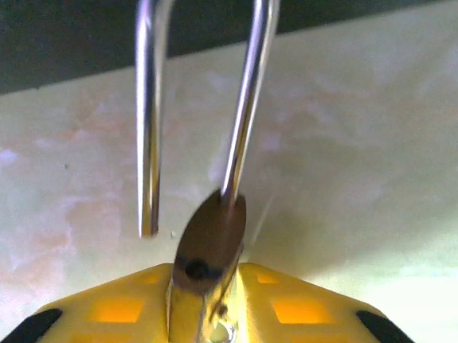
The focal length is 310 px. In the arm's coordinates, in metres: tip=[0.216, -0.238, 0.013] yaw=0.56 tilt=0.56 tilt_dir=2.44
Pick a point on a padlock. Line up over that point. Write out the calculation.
Padlock: pixel (207, 262)
Spot straight below the gripper: (206, 259)
Gap right in the picture ≈ 0.004 m
Gap up in the picture ≈ 0.006 m
Picture right, in the arm's axes = (cos(yaw), sin(yaw)) = (cos(0.56), sin(0.56)) = (0.847, 0.531)
Picture up, in the arm's axes = (-sin(yaw), cos(yaw)) = (-0.531, 0.847)
Move = gap right × picture right + gap up × picture up = 0.004 × (0.847, 0.531) + 0.006 × (-0.531, 0.847) = (0.000, 0.007) m
Goal = tip + move = (0.216, -0.238) + (0.000, 0.007) = (0.216, -0.231) m
Distance to move = √(0.000² + 0.007²) = 0.007 m
Lined up already (within 0.02 m)? 0.007 < 0.02, so yes
